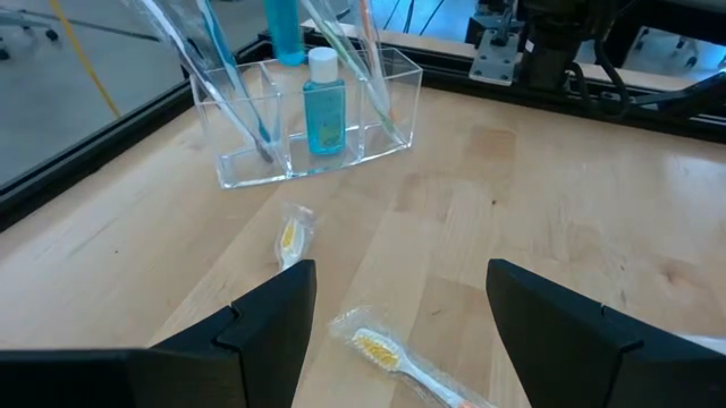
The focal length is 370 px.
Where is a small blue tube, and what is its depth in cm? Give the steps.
Location: (286, 49)
Edge pixels: (272, 33), (300, 30)
Span in the image = sqrt((300 - 272)^2 + (33 - 30)^2) = 28 px
Physical span: about 1.9 cm
Distance from the camera = focal length * physical span / span in the image = 370 * 1.9 / 28 = 25.1 cm
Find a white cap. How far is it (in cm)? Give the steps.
Location: (321, 56)
Edge pixels: (323, 48), (323, 83)
Span in the image = 83 - 48 = 35 px
Physical span: about 2.7 cm
Distance from the camera = focal length * physical span / span in the image = 370 * 2.7 / 35 = 28.5 cm
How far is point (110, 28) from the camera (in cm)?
301.9
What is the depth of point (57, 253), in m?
0.25
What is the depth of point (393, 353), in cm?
20.4
